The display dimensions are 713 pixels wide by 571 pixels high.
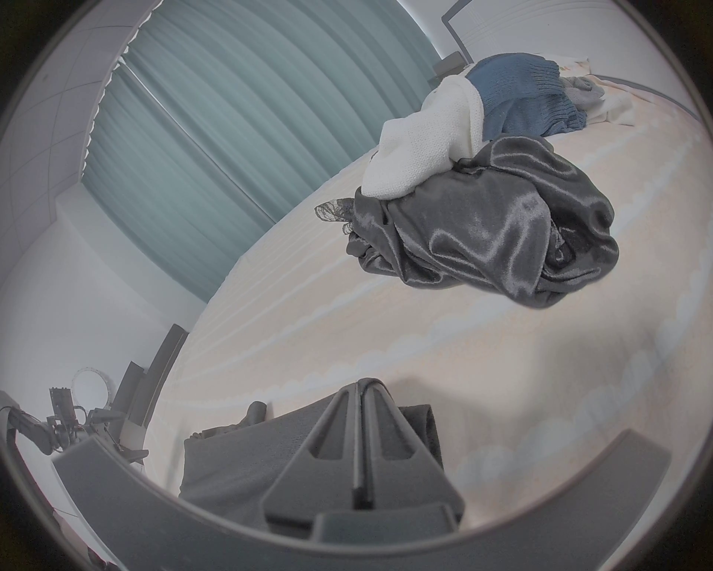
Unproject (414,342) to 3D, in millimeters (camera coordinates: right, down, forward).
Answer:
(39, 37, 120)

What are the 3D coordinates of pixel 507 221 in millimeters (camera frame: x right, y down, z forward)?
(84, -36, 87)

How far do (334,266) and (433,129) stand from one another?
19.5 cm

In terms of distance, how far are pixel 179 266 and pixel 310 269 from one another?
96.05 inches

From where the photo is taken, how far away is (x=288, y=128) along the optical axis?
40.54 inches

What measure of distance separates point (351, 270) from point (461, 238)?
139 mm

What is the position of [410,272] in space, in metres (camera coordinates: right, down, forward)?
(0.043, -0.011, 0.147)

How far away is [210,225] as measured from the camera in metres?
1.46

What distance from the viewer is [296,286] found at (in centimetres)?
29.5

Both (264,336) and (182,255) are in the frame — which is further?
(182,255)

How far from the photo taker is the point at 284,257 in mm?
460

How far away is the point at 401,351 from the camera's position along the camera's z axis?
4.79 inches

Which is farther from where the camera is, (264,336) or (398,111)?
(398,111)

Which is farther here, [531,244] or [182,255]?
[182,255]

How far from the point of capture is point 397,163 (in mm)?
163

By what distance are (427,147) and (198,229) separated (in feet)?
6.82

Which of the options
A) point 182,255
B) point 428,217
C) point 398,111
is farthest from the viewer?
point 182,255

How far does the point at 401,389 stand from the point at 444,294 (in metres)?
0.07

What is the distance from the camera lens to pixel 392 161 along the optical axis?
0.548 ft

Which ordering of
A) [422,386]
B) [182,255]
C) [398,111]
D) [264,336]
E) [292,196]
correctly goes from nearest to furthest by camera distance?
[422,386] → [264,336] → [398,111] → [292,196] → [182,255]

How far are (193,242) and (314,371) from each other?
2.19m

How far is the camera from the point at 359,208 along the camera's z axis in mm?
182

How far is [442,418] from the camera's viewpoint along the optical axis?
0.08m
